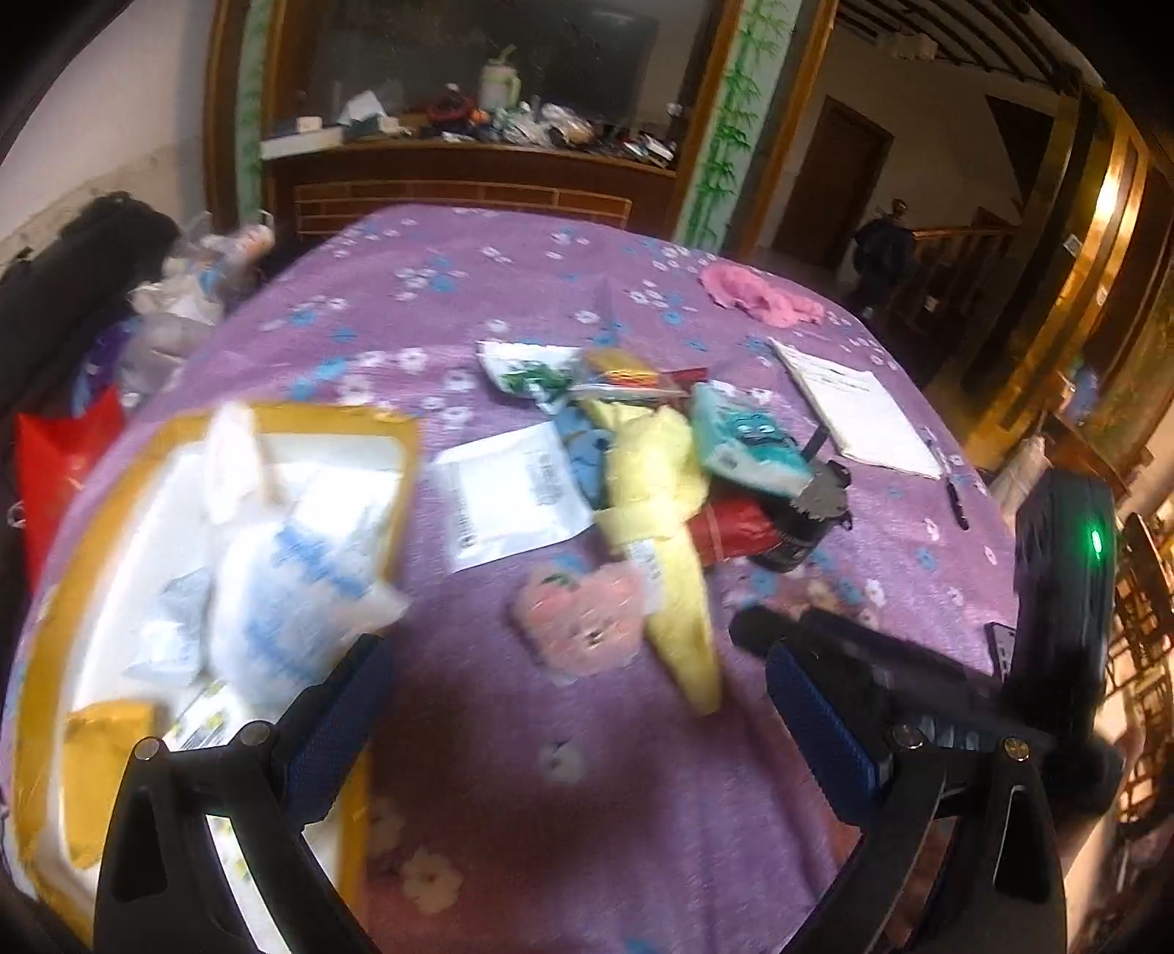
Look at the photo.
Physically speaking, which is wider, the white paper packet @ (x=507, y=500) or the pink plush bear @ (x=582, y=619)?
the white paper packet
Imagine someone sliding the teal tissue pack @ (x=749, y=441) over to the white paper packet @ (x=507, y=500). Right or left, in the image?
left
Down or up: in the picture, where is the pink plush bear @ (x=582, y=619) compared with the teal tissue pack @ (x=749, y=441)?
down
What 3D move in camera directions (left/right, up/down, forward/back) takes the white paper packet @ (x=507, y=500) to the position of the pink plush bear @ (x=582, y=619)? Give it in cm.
4.0 cm to the right, 5.0 cm down and 5.6 cm back
